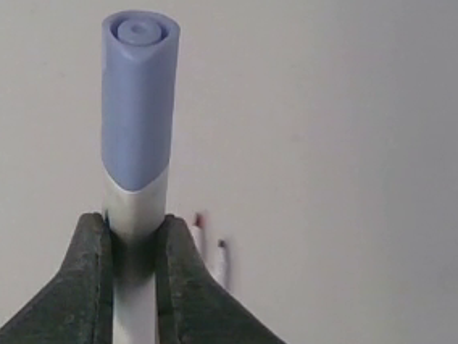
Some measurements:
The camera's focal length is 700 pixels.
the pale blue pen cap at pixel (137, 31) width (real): 0.01m
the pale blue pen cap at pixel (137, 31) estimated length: 0.03m
